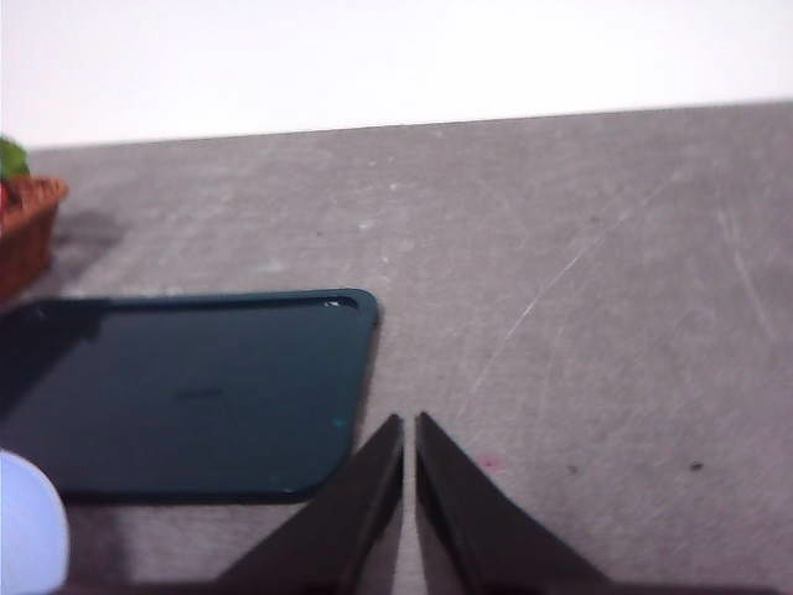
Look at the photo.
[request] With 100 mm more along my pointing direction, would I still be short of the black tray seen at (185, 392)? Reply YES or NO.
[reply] YES
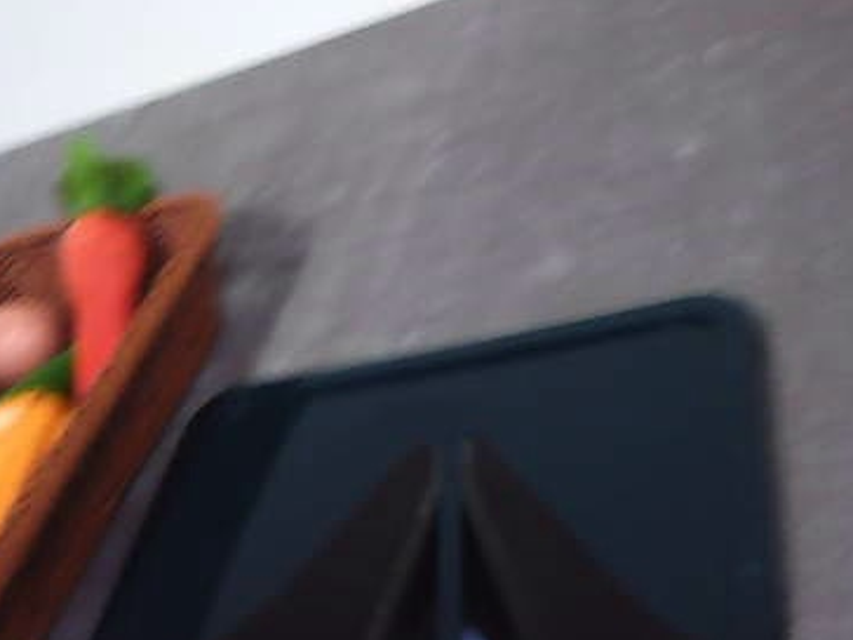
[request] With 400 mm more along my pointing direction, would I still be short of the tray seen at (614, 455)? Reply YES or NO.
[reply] NO
